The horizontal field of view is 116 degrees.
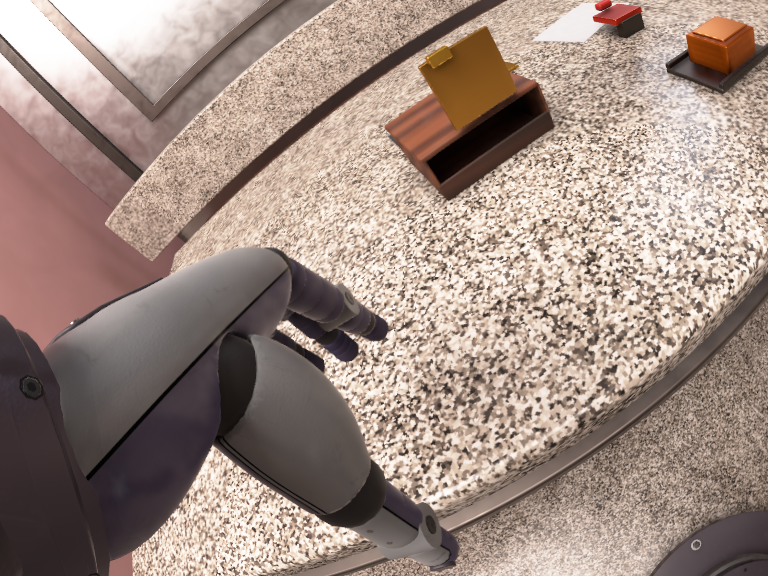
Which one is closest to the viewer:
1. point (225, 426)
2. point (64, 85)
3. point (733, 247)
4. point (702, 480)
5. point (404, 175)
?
point (225, 426)

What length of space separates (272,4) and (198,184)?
64.2cm

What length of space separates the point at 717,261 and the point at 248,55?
132.1 centimetres

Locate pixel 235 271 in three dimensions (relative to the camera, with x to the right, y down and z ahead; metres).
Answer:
(-0.040, -0.004, 0.098)

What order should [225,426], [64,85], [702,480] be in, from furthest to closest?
[64,85] > [702,480] > [225,426]

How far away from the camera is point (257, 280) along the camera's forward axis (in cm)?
10.3

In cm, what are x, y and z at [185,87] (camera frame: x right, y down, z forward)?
(-67.0, -67.7, 103.3)

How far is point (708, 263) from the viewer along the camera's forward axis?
0.234 metres

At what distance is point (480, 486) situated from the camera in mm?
260

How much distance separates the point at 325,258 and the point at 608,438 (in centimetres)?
42.9

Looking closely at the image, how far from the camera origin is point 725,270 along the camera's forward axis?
0.222 metres

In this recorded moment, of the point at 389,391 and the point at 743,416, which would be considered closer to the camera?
the point at 389,391

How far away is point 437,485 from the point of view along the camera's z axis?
273mm

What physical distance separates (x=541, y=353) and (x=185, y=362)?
11.17 inches

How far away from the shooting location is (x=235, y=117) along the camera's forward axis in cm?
101.5

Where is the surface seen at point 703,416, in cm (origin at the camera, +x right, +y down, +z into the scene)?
(82.2, 33.1, 69.0)

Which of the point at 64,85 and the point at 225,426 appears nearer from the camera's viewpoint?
the point at 225,426

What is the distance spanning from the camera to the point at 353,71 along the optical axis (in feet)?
3.380

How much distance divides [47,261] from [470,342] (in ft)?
4.570

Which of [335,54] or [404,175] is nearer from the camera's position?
[404,175]

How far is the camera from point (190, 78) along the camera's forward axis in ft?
3.293

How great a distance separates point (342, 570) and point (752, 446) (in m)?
0.997

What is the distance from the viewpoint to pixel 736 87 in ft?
0.930
